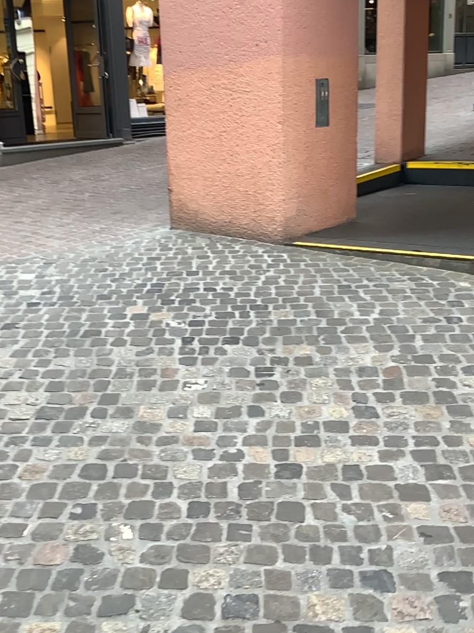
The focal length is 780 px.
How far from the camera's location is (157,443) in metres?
2.82

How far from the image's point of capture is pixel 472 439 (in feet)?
9.15

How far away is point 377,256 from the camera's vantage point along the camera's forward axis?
478 cm

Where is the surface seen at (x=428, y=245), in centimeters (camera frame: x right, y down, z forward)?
(118, -44, 487)

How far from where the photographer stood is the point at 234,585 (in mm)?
2127

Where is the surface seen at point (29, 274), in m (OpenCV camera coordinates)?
(-1.28, -0.26, 4.75)

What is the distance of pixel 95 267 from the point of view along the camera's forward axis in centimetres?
486

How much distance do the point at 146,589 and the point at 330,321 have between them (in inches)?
77.8

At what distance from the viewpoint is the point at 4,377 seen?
3368mm

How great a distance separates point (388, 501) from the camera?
2462mm

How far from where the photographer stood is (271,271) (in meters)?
4.62

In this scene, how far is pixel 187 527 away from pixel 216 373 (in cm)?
104

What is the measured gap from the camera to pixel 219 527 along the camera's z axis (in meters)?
2.37

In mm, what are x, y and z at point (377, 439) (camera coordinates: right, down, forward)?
(498, 436, 2819)
